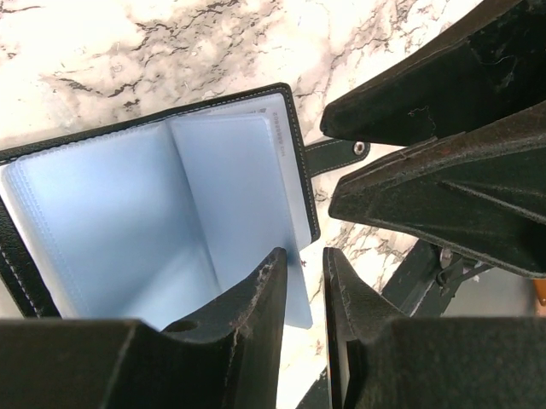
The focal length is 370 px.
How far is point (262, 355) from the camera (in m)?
0.09
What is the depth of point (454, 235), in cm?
12.9
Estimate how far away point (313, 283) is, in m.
0.27
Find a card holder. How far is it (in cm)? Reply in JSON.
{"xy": [124, 213], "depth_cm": 15.2}
